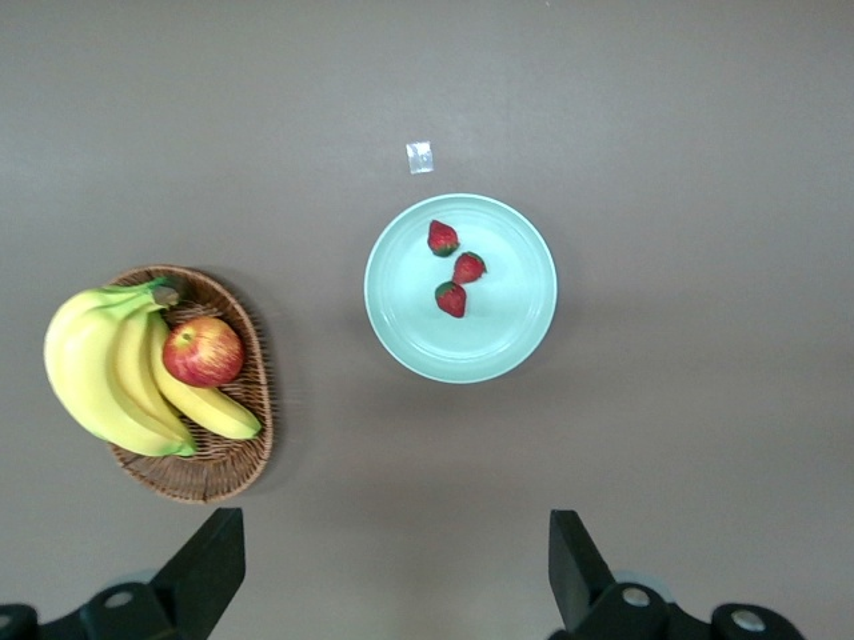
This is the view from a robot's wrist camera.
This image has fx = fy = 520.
### To reach the strawberry at (443,240), which vertical direction in the picture must the brown wicker basket at (223,467) travel?
Up.

### What horizontal direction, left or right, takes the brown wicker basket at (223,467) to the strawberry at (443,240) in this picture?
Right.

### With the plate at (511,303) as the fixed target, is the brown wicker basket at (223,467) moved down or up in the image?
Up.

### Is the plate at (511,303) less broad than 0.45 m? (yes/no)
Yes.

### From the camera's view, does the plate at (511,303) sit to the right or to the left of the brown wicker basket at (223,467)?
Right.

